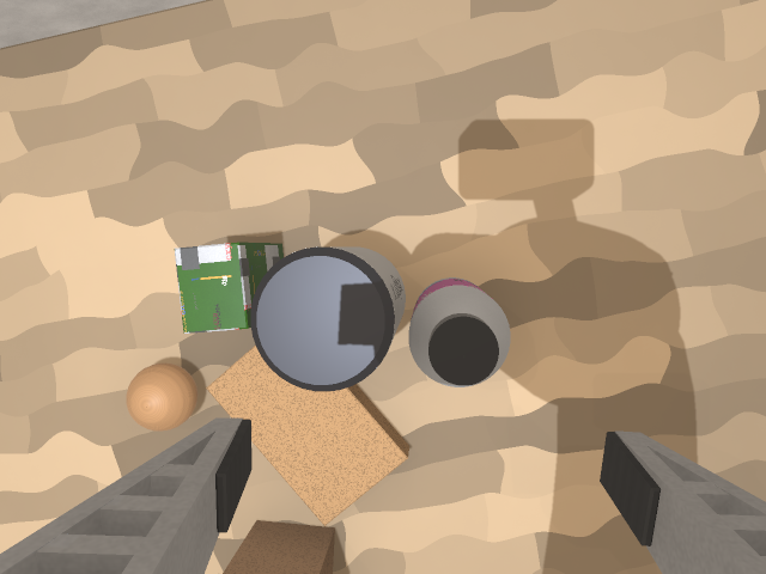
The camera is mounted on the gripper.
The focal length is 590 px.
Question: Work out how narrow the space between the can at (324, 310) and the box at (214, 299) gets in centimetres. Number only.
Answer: 1.1

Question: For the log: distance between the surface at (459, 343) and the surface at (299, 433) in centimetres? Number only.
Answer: 15.8

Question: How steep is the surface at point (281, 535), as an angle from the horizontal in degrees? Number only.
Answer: 90

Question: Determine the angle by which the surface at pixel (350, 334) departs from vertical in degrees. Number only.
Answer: 90

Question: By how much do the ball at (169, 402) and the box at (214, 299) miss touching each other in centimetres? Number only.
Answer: 4.6

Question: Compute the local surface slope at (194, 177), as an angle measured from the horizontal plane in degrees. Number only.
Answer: 0

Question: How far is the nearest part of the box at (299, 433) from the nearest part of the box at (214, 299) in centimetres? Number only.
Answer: 0.4

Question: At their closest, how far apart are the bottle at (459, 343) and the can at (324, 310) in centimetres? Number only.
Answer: 0.6

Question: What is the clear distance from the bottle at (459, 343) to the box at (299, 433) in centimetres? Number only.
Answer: 5.2

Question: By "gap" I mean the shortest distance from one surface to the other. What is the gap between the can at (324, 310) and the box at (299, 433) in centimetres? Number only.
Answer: 0.4

